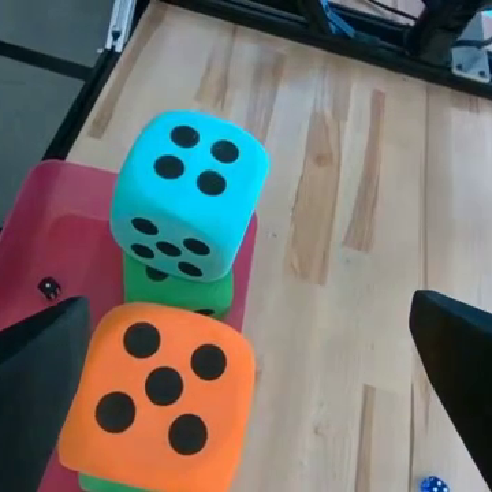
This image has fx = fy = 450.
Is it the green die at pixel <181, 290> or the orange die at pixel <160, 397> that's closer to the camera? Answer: The orange die
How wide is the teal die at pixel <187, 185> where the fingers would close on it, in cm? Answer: 7.7 centimetres
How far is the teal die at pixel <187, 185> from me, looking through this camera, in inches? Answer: 9.8 inches
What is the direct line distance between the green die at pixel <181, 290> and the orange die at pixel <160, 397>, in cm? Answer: 11.6 centimetres
